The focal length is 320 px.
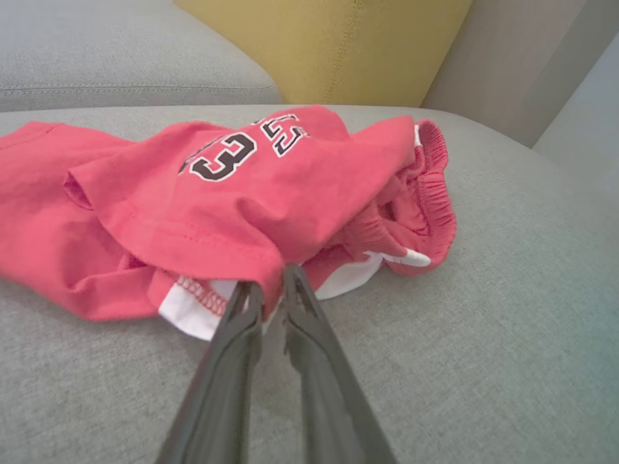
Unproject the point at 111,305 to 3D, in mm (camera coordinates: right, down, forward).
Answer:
(-79, 29, 115)

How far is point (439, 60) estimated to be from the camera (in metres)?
0.68

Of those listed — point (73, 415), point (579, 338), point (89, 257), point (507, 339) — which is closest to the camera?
point (73, 415)

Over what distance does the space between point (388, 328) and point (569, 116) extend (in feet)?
2.75

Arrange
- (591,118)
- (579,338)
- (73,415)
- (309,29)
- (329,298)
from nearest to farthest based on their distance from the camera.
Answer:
(73,415), (329,298), (579,338), (309,29), (591,118)

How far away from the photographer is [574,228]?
0.32 metres

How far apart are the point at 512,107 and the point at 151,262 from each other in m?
0.74

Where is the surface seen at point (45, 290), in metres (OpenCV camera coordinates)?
(-0.099, 0.022, 0.105)

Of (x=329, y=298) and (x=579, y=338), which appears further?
(x=579, y=338)

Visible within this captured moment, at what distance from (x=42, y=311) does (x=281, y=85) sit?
62.3cm

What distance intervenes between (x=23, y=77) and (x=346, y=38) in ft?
1.54

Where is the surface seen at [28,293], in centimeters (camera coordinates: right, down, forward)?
(-11.7, 2.5, 11.5)

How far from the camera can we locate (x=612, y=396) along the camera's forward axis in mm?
186

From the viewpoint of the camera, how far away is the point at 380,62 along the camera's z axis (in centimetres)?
58.0

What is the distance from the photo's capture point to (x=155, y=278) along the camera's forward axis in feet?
0.37

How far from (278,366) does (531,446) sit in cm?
12.0

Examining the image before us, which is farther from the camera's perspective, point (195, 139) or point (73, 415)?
point (195, 139)

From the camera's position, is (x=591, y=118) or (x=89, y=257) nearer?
(x=89, y=257)

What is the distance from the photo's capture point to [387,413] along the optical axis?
13.0 centimetres

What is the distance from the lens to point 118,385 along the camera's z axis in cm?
10.3

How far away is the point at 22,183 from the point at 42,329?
0.07m

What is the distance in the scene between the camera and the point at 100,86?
0.39 meters

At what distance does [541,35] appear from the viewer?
58.9 cm
